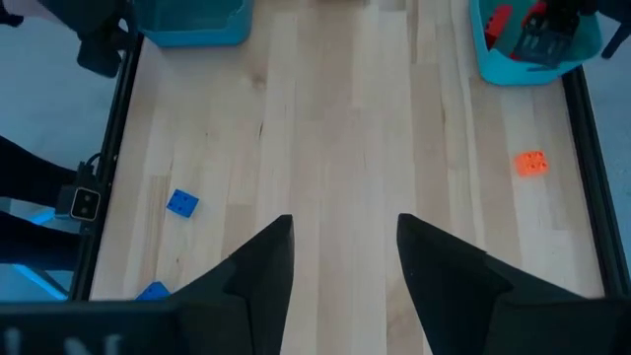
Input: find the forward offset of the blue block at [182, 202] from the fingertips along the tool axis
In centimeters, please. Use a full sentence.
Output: The blue block at [182, 202] lies ahead of the gripper tips, along the gripper axis, by 33.8 centimeters.
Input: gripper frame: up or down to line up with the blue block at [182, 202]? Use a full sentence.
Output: To aim directly at the blue block at [182, 202], the end effector must shift, in its own frame, down.
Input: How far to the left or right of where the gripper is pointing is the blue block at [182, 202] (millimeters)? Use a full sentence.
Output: Compared with the fingertips, the blue block at [182, 202] sits off to the side by 208 millimeters to the left.
